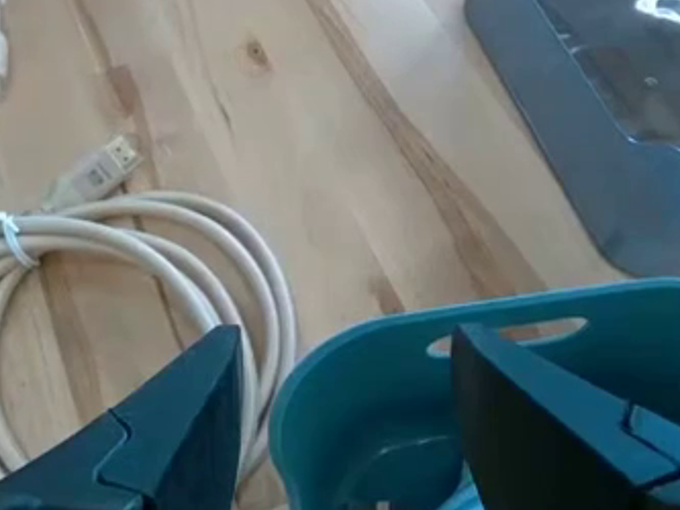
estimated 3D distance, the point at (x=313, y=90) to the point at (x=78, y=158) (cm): 11.4
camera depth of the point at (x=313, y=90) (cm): 31.9
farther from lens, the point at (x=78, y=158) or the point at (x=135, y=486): point at (x=78, y=158)
